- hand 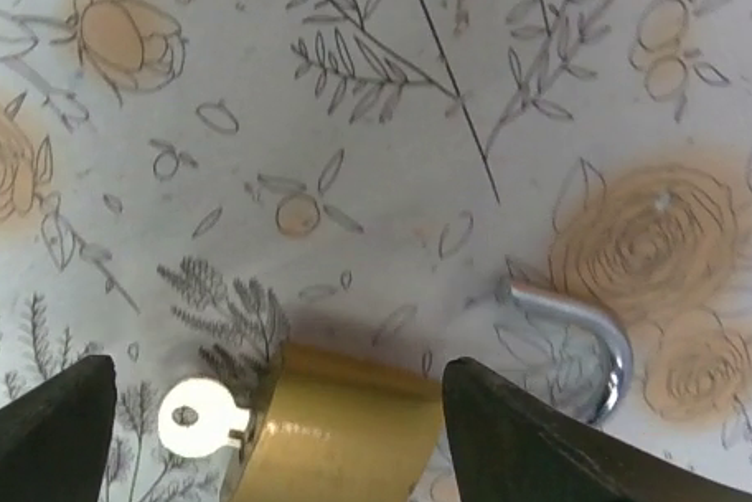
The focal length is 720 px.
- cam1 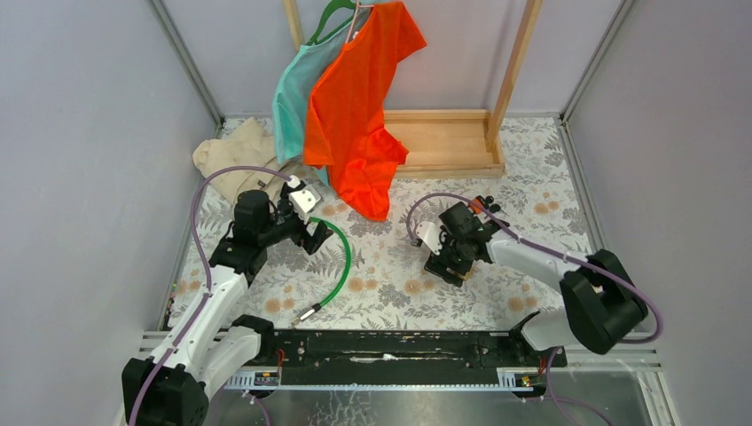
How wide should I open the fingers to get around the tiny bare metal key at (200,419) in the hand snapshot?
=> 1.9 cm
